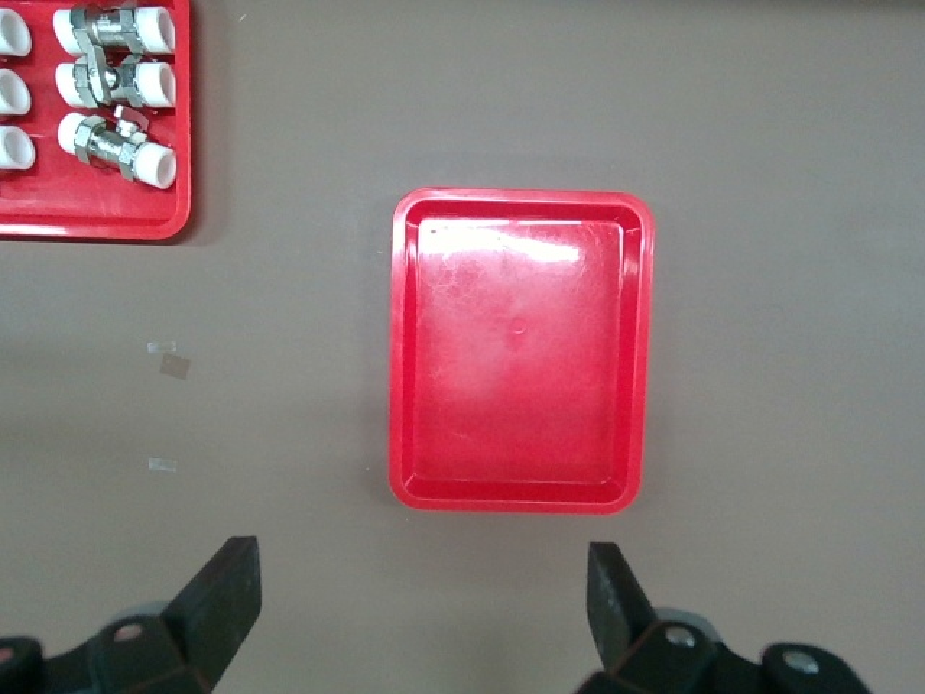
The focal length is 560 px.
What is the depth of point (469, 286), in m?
0.597
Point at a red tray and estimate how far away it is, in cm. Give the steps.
Location: (522, 288)
Edges: (516, 510), (524, 191)
Size in pixels = √((524 - 516)² + (510 - 191)²) = 319 px
True size ≈ 32.8 cm
Distance from the camera = focal length · true size / size in pixels = 560 · 32.8 / 319 = 57.6 cm
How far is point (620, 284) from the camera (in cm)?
59.2
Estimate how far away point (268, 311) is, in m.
0.602
